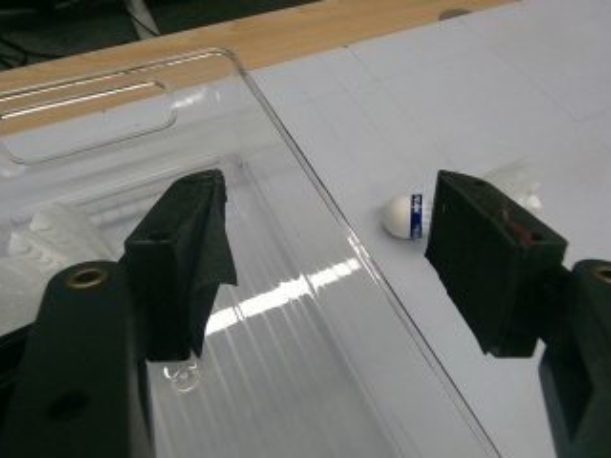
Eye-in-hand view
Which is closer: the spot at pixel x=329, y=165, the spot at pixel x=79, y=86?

The spot at pixel x=79, y=86.

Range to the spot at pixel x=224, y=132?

28.7 centimetres.

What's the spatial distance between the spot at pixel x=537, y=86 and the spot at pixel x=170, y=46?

31.7 centimetres.

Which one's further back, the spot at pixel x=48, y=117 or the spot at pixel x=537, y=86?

The spot at pixel x=537, y=86.

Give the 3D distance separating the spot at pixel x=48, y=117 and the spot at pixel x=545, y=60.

40.3 centimetres.

